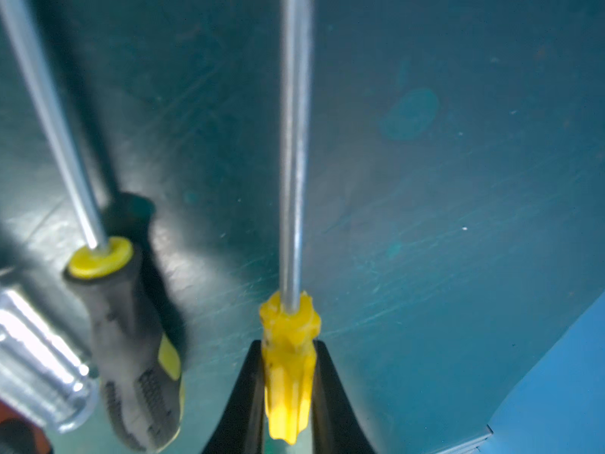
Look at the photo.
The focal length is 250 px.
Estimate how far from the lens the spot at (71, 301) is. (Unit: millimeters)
74 millimeters.

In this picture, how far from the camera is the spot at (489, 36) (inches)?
3.1 inches.

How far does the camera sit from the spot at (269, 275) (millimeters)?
96 millimeters.

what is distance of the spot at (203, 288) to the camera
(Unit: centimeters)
8.8 centimeters.

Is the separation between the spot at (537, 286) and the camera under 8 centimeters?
No.

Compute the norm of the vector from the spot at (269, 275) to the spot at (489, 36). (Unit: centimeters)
9.7 centimeters.

